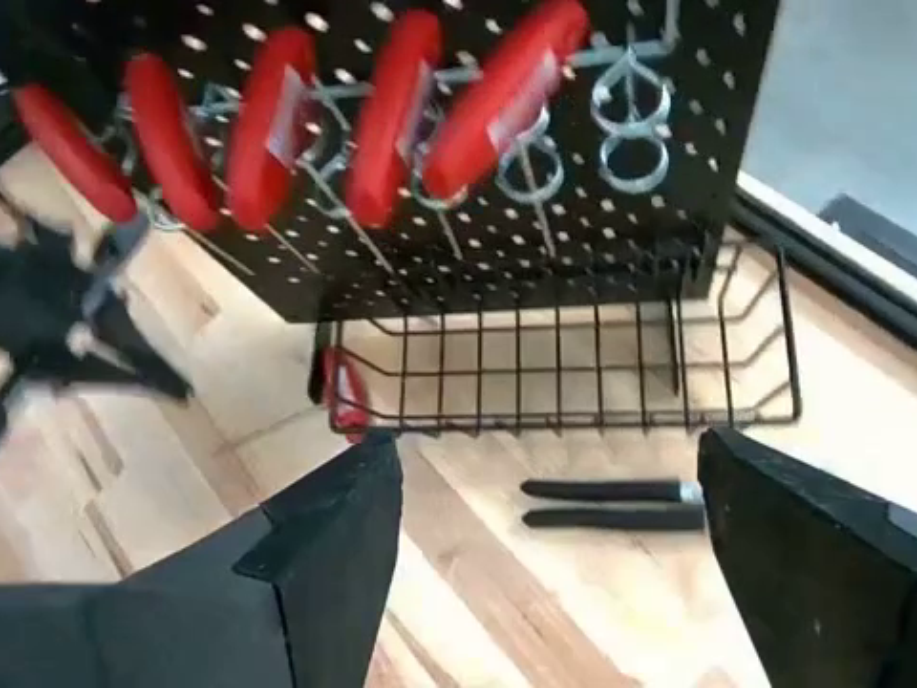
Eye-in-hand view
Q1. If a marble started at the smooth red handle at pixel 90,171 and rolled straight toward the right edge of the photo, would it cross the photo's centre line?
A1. yes

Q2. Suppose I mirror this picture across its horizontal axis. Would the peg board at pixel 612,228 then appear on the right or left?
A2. right

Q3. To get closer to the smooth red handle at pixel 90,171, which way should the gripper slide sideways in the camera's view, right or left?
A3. left

